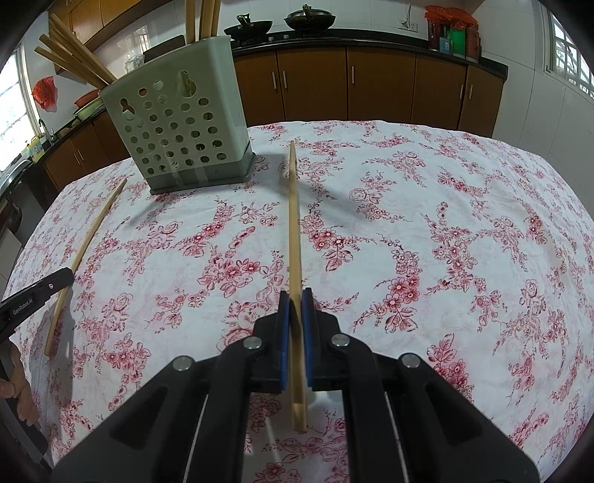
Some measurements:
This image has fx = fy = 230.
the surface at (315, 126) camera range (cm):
29.2
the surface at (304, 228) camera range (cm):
17.0
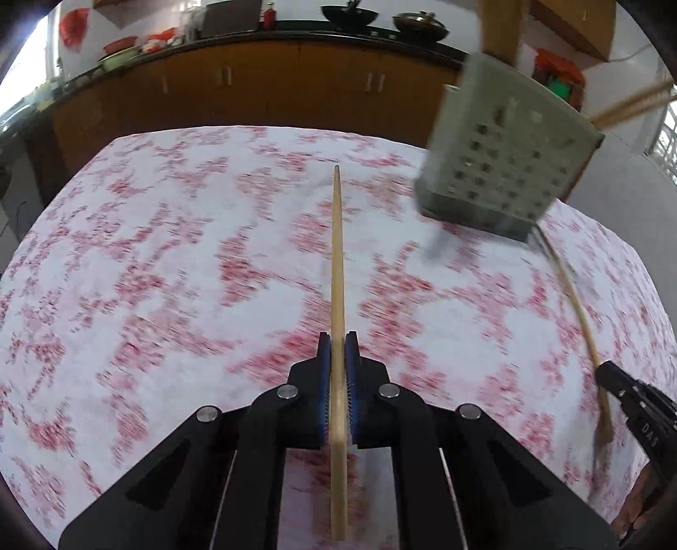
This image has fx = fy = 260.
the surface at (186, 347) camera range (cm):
11.8
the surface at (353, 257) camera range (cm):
17.0
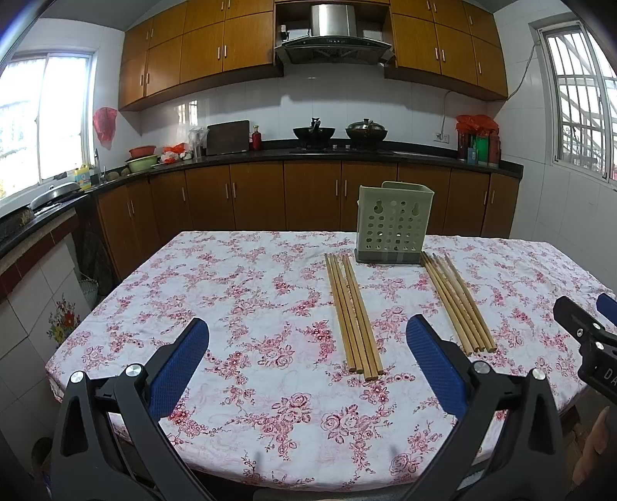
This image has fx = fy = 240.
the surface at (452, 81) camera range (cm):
131.4
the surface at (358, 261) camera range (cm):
44.1
